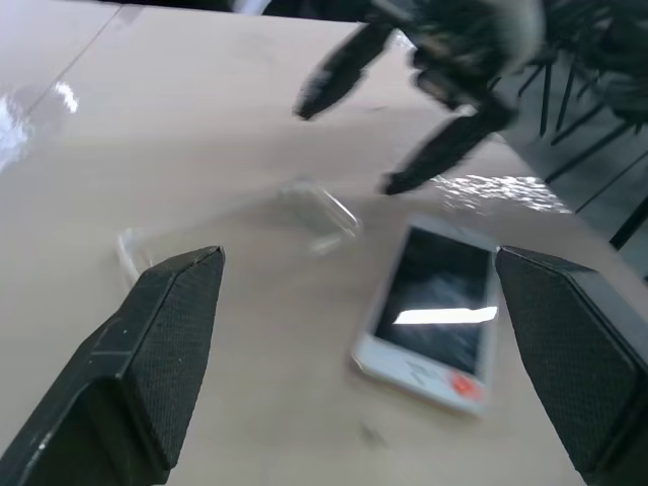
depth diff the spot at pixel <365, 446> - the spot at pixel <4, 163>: -8.6 cm
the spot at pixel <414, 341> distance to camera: 17.9 cm
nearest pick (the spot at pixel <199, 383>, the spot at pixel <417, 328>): the spot at pixel <199, 383>
